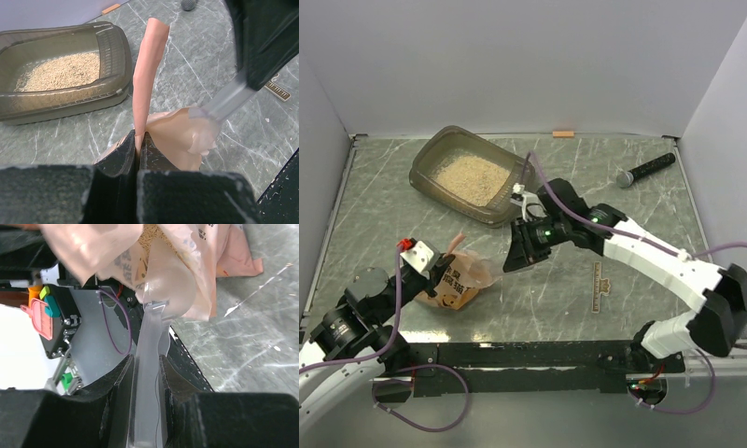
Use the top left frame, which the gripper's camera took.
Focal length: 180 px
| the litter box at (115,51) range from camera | 44 cm |
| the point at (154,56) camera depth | 10 cm |
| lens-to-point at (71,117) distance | 44 cm |
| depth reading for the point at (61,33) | 50 cm |
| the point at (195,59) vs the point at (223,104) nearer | the point at (223,104) |
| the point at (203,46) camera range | 53 cm |
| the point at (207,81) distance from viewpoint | 46 cm |
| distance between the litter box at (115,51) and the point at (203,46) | 26 cm |
